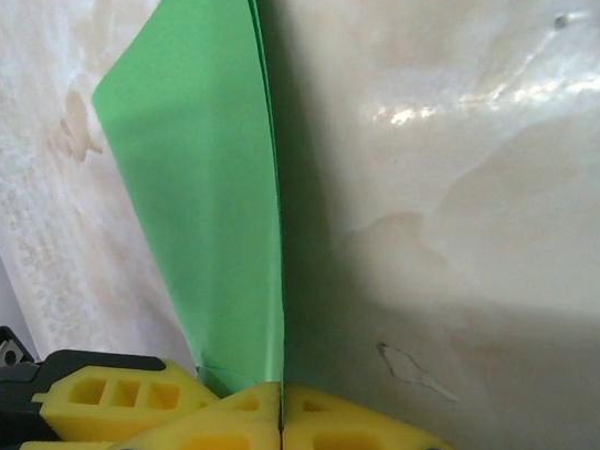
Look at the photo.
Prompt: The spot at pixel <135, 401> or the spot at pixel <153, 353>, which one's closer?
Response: The spot at pixel <135, 401>

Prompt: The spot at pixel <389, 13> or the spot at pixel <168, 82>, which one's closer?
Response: The spot at pixel <389, 13>

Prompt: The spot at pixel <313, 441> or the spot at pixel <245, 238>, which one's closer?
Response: The spot at pixel <313, 441>

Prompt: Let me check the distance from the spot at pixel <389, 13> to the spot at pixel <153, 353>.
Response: 0.180 m

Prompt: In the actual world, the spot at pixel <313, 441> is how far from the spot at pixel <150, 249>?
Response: 0.105 m

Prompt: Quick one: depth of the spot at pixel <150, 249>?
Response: 0.153 m

